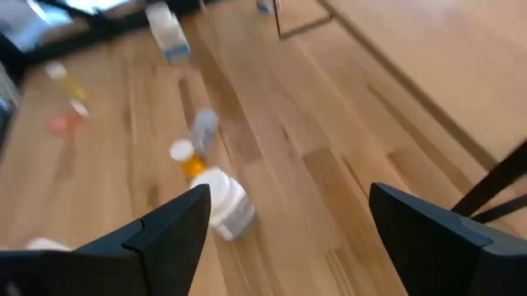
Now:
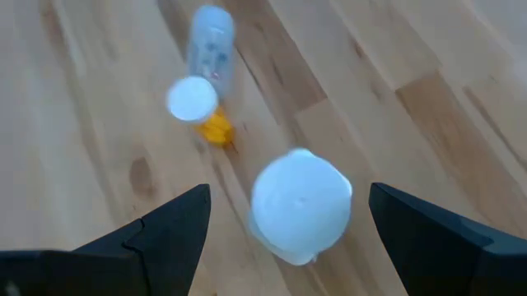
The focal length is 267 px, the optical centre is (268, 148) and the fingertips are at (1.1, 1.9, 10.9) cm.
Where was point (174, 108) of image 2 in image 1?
[172, 154]
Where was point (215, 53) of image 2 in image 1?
[206, 135]
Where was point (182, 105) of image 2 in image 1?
[177, 153]
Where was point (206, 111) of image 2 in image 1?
[187, 156]
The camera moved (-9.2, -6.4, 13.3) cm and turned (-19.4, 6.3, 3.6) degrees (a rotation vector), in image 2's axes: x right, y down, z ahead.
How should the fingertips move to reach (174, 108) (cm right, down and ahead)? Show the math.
Match in image 1: (172, 154)
Lens distortion: small
Without the rotation = (172, 154) rotated by (19.4, -6.3, -3.6) degrees = (129, 66)
Shift in x = 129 − 174 = -45 px
Pixels from centre = 129 − 268 = -139 px
Depth = (focal length × move right − pixels from centre × move ahead) / shift = (267 × (-9.2) − (-139) × 13.3) / (-45) = (-2456.4 − (-1848.7)) / (-45) = -607.7 / (-45) = 13.5 cm
Right of the camera = (x − centre x) × depth / focal length = (174 − 268) × 13.5 / 267 = -4.8 cm
Down from the camera = (y − centre y) × depth / focal length = (108 − 148) × 13.5 / 267 = -2.0 cm
From the fingertips = (right, down, depth) − fingertips = (-4.8, -2.0, 13.5) − (1.1, 1.9, 10.9) = (-5.9, -3.9, 2.6) cm
Between the fingers? no
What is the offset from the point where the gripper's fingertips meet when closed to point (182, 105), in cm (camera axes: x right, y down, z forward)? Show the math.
Match in image 1: (177, 153)
Lens distortion: small
Without the rotation = (177, 153) rotated by (19.4, -6.3, -3.6) degrees = (134, 65)
Shift in x = 134 − 182 = -48 px
Pixels from centre = 134 − 268 = -134 px
Depth = (focal length × move right − pixels from centre × move ahead) / shift = (267 × (-9.2) − (-134) × 13.3) / (-48) = (-2456.4 − (-1782.2)) / (-48) = -674.2 / (-48) = 14.0 cm
Right of the camera = (x − centre x) × depth / focal length = (182 − 268) × 14.0 / 267 = -4.5 cm
Down from the camera = (y − centre y) × depth / focal length = (105 − 148) × 14.0 / 267 = -2.3 cm
From the fingertips = (right, down, depth) − fingertips = (-4.5, -2.3, 14.0) − (1.1, 1.9, 10.9) = (-5.6, -4.2, 3.1) cm
Between the fingers? no
